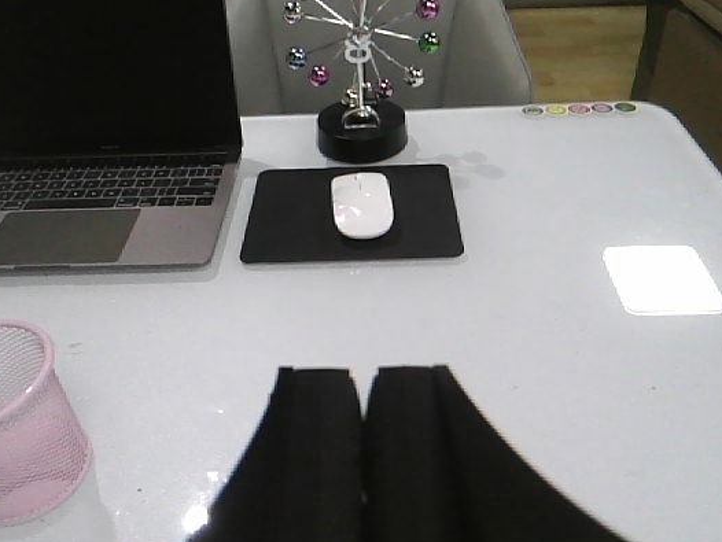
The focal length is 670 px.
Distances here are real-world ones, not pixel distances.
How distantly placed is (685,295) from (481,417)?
0.53 m

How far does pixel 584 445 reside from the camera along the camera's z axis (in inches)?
18.24

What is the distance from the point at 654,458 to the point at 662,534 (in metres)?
0.05

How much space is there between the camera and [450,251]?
62.1cm

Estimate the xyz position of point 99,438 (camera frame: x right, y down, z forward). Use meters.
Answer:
(-0.183, 0.117, 0.482)

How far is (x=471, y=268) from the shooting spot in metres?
0.60

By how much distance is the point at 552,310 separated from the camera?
0.56m

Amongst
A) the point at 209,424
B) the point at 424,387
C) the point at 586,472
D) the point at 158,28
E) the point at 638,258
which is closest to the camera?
the point at 424,387

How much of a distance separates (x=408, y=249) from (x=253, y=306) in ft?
0.50

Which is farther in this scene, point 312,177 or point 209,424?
point 312,177

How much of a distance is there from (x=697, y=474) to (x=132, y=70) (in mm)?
638

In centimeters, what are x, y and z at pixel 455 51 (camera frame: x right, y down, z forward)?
(12.8, -30.0, 91.2)

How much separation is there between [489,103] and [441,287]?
389 mm

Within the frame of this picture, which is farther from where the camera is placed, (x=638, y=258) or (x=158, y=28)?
(x=158, y=28)

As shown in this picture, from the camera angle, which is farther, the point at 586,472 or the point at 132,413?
the point at 132,413

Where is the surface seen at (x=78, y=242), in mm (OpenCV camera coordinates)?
(-267, -28, 640)

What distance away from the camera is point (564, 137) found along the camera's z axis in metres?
0.77

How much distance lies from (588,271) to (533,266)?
0.152 feet

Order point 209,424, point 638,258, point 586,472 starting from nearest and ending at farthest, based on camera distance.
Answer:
point 586,472, point 209,424, point 638,258

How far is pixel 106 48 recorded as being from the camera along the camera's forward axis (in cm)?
70.7

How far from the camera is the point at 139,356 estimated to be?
540 millimetres

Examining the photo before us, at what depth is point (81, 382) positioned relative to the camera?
0.52 meters

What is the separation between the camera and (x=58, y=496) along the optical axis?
1.442 ft
